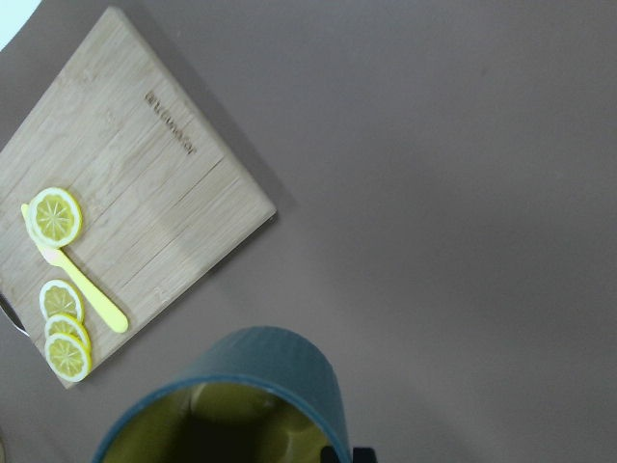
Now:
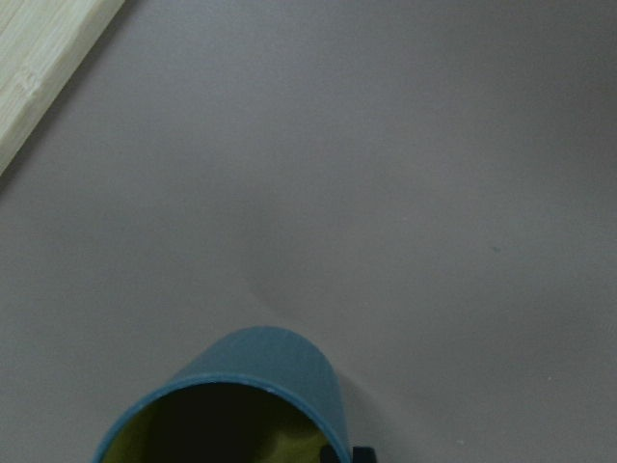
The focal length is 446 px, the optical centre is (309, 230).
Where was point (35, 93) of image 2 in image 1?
[165, 301]
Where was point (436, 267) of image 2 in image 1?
out of view
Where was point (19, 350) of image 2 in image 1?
hidden
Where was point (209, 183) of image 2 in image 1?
hidden
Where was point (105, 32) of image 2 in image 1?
[212, 267]
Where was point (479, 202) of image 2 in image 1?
[422, 450]
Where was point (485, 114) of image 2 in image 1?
[439, 401]
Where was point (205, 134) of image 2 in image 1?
hidden
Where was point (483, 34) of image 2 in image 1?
[451, 353]
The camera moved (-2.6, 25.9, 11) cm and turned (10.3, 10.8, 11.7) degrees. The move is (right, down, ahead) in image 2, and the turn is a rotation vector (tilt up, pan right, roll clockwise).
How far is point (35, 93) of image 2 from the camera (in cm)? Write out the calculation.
Same point in image 1: (165, 301)
Lens distortion: small
Without the rotation = (165, 301) rotated by (-10.3, -10.8, -11.7) degrees = (83, 438)
Disparity in y = 438 - 93 = 345 px
Pixels from centre = 438 - 230 = 208 px
Depth = (focal length * move down - pixels from centre * move ahead) / disparity = (446 * 25.9 - 208 * 11) / 345 = (11551.4 - 2288) / 345 = 9263.4 / 345 = 26.9 cm
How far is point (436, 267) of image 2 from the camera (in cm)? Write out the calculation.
Same point in image 1: out of view, so can't triangulate
Estimated depth ~ 26.0 cm
